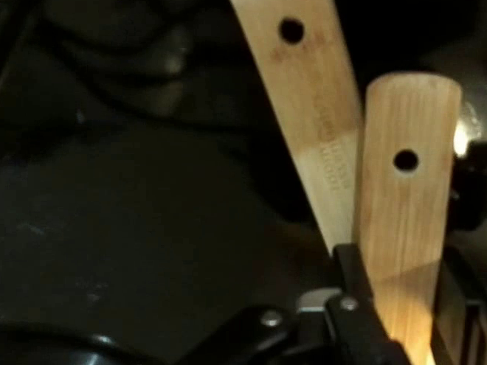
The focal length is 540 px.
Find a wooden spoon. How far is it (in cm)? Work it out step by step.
Location: (407, 208)
Endpoints: (356, 230), (445, 235)
Apparent size = sqrt((445 - 356)**2 + (235 - 230)**2) = 89 px
Physical size ~ 2.6 cm
Distance from the camera = focal length * physical size / apparent size = 540 * 2.6 / 89 = 15.8 cm
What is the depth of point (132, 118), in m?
0.172
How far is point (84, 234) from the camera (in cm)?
18.8
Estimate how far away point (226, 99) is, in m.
0.170
